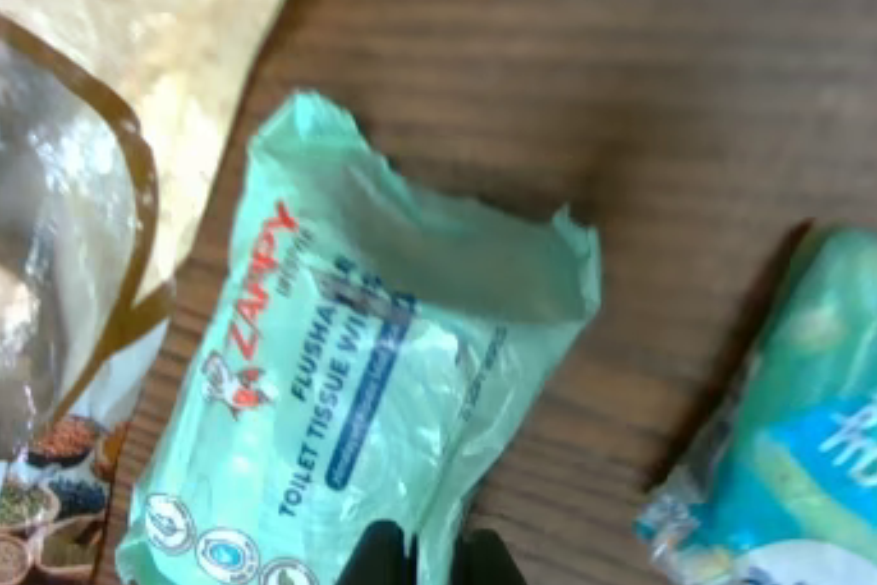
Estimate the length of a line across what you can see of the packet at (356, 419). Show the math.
Physical size: about 6.2 cm
Endpoints: (202, 346), (478, 478)
Size in the image = sqrt((478 - 202)^2 + (478 - 346)^2) = 306 px
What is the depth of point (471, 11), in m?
0.176
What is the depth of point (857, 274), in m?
0.137
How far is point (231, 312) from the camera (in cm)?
16.3
